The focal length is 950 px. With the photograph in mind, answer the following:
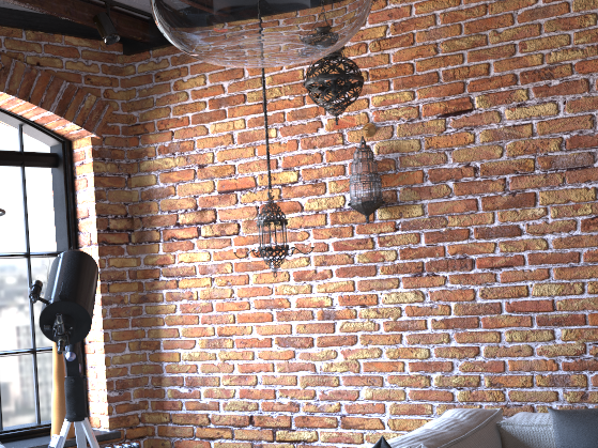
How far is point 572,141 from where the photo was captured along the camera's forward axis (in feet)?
13.5

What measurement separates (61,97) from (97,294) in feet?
3.47

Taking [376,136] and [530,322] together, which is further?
[376,136]

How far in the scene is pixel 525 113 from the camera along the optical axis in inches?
166

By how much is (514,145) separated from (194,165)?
5.69ft

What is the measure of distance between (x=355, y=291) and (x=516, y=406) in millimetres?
938

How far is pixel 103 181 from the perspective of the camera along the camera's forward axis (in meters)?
5.17

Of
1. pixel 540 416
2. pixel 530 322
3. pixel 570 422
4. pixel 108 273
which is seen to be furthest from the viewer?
pixel 108 273

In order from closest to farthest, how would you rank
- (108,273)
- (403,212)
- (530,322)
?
(530,322), (403,212), (108,273)

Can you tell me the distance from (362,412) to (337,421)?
147 millimetres

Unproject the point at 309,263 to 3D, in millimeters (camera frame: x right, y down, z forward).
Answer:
(53, 198, 4723)

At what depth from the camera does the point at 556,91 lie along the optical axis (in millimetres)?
4142

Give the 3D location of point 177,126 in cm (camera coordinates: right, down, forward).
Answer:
(-66, -52, 514)

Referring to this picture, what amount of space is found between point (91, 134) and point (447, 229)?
2.01 metres

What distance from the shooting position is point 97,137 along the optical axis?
5.13 meters

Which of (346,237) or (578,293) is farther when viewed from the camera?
(346,237)

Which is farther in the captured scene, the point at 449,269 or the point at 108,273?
the point at 108,273

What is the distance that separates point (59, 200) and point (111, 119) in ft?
1.78

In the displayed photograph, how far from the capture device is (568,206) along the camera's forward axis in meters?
4.10

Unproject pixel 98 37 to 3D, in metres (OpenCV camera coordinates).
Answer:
(-1.08, -1.00, 5.20)

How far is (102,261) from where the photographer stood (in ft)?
16.8

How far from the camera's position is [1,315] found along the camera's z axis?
4070 cm

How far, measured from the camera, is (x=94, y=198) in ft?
17.6
